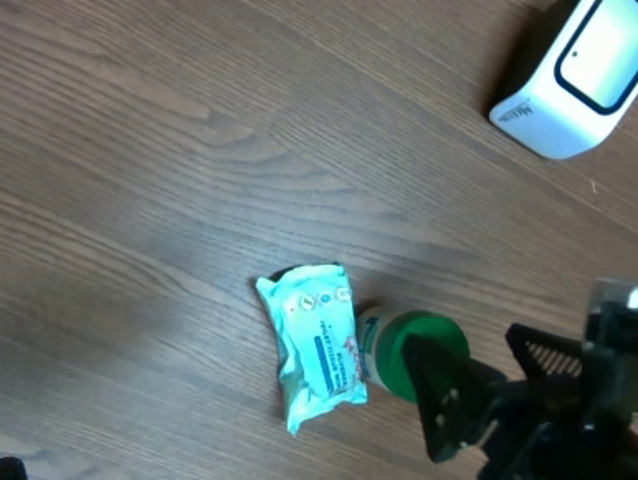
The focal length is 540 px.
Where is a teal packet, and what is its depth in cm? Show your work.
Pixel: (308, 298)
Opposite edges: (299, 267), (330, 409)
Size in pixels = sqrt((330 - 299)^2 + (409 - 267)^2) = 145 px
True size ≈ 11.5 cm
Distance from the camera = focal length * true size / size in pixels = 540 * 11.5 / 145 = 42.8 cm
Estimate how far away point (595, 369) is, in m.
0.276
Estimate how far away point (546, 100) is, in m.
0.430
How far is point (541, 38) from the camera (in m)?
0.447
